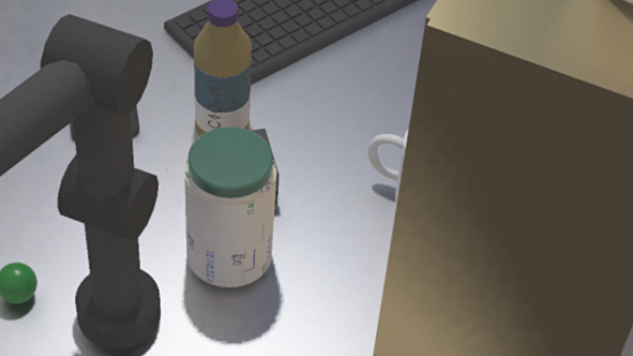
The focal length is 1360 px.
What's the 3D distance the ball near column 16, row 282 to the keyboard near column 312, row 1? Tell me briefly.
Close to 0.52 m.
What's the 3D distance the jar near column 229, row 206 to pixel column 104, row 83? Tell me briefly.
Close to 0.25 m.
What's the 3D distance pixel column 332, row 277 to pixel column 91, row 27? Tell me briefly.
Close to 0.42 m.
